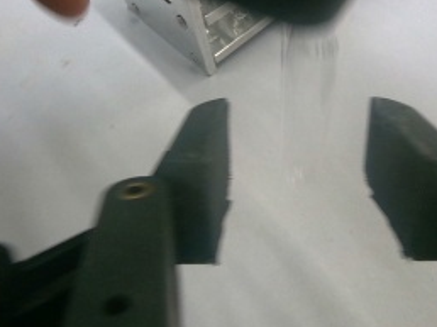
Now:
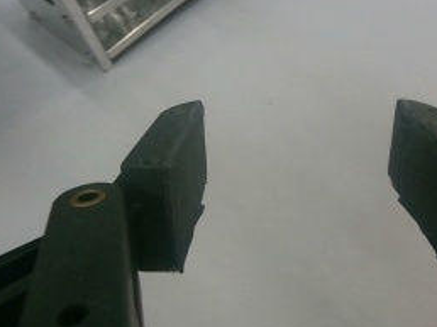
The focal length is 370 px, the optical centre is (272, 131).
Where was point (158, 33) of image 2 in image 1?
[264, 37]
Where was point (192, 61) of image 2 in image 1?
[302, 73]
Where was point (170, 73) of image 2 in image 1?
[278, 84]
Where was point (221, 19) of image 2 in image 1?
[332, 28]
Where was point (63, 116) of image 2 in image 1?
[165, 121]
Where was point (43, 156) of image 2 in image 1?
[145, 164]
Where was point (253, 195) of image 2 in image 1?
[378, 238]
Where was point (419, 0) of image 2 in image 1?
out of view
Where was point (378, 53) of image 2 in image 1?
out of view
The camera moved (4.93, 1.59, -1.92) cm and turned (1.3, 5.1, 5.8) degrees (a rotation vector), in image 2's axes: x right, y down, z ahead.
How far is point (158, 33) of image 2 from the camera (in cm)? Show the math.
Same point in image 1: (264, 37)
Lens distortion: small
Without the rotation = (264, 37) rotated by (-1.3, -5.1, -5.8) degrees = (222, 48)
Parallax in x = 222 − 158 = 64 px
Pixels from centre = 222 − 272 = -50 px
Depth = (focal length × move right − pixels from centre × move ahead) / parallax = (370 × 4.93 − (-50) × (-1.92)) / 64 = (1824.1 − 96) / 64 = 1728.1 / 64 = 27.0 cm
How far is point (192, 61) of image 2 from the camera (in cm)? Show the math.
Same point in image 1: (302, 73)
Lens distortion: small
Without the rotation = (302, 73) rotated by (-1.3, -5.1, -5.8) degrees = (263, 81)
Parallax in x = 263 − 192 = 71 px
Pixels from centre = 263 − 272 = -9 px
Depth = (focal length × move right − pixels from centre × move ahead) / parallax = (370 × 4.93 − (-9) × (-1.92)) / 71 = (1824.1 − 17.28) / 71 = 1806.82 / 71 = 25.4 cm
